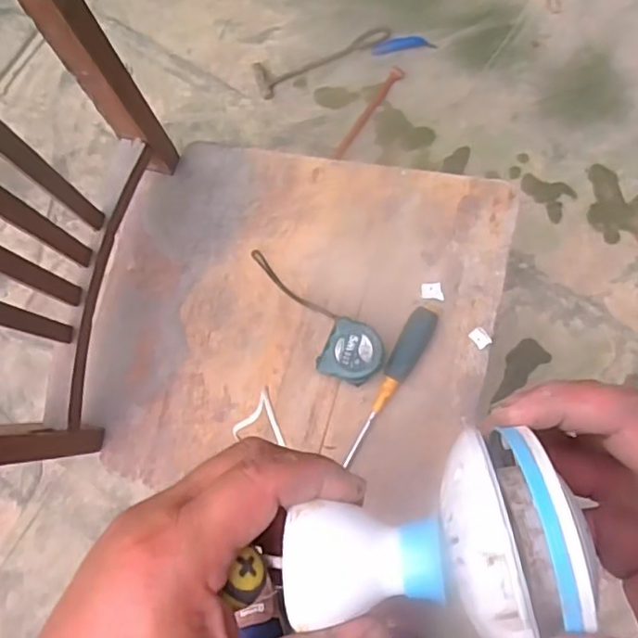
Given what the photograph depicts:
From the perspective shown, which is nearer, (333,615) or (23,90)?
(333,615)

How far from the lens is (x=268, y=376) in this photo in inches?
27.17

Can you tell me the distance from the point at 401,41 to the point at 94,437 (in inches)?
39.26

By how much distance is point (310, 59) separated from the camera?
1.241 m

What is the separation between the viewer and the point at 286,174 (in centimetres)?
72.3

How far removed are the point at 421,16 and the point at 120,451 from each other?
1.065m

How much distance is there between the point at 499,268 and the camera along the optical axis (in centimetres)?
71.2

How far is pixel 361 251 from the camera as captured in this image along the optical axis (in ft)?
2.323

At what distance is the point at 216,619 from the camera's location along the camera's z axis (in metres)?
0.201

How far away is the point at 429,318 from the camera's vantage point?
2.198ft

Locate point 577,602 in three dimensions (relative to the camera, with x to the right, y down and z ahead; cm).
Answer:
(7.5, 8.3, 17.9)

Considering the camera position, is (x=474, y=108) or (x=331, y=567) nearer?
(x=331, y=567)

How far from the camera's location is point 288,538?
213mm

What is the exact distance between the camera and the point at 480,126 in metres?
1.239

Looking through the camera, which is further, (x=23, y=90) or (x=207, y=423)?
(x=23, y=90)

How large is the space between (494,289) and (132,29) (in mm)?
958

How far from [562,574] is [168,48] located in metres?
1.271

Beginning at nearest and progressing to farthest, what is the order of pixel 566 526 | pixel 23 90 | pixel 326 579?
pixel 566 526
pixel 326 579
pixel 23 90

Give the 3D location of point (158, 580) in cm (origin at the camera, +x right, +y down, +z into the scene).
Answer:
(-5.1, 8.2, 19.4)

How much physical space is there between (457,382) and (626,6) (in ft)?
3.237

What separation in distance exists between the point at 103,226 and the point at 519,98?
3.112ft

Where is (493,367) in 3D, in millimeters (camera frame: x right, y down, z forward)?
(334, 93, 1172)

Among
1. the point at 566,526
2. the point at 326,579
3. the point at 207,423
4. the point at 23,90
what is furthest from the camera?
the point at 23,90
